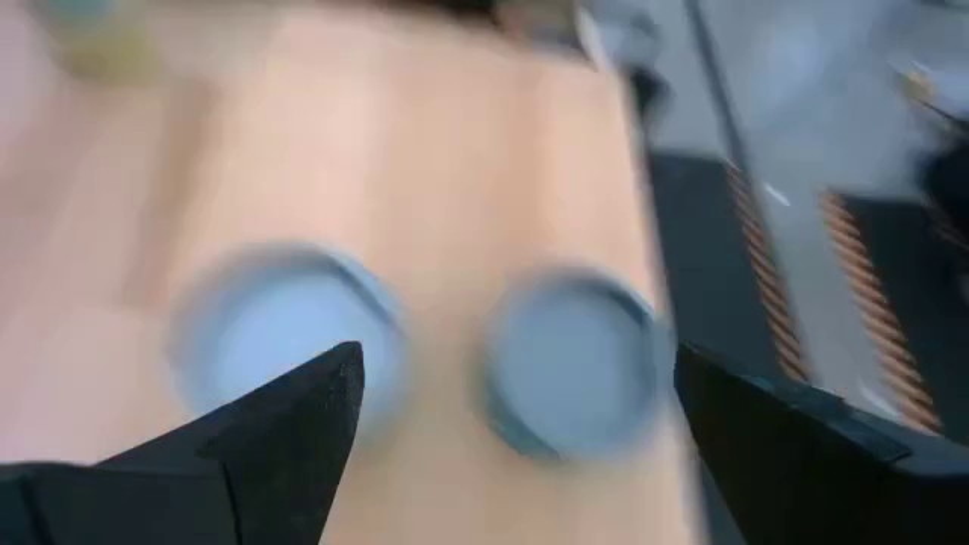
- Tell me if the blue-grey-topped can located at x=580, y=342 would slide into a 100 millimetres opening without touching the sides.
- yes
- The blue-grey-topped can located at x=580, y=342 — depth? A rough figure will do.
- 173 millimetres
